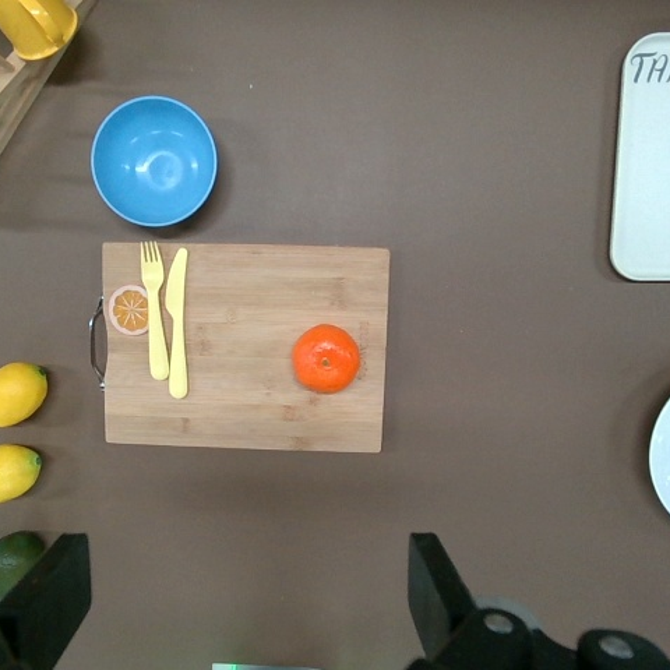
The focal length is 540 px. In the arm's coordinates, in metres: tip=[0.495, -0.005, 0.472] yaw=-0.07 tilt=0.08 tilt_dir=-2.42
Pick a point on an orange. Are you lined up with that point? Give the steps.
Orange: at (325, 349)
Where the gripper would land: (296, 342)
Offset right in the picture ≈ 0.031 m
Offset up in the picture ≈ -0.006 m
Picture right, in the arm's axes = (cos(yaw), sin(yaw)) = (cos(-0.07), sin(-0.07)) = (0.998, -0.070)
Picture up, in the arm's axes = (-sin(yaw), cos(yaw)) = (0.070, 0.998)
Move = offset right × picture right + offset up × picture up = 0.031 × (0.998, -0.070) + (-0.006) × (0.070, 0.998) = (0.031, -0.008) m
Goal = tip + move = (0.495, -0.005) + (0.031, -0.008) = (0.526, -0.013) m
Length of the move = √(0.031² + (-0.008)²) = 0.032 m
Lined up (within 0.02 m)? 0.032 ≥ 0.02, so no
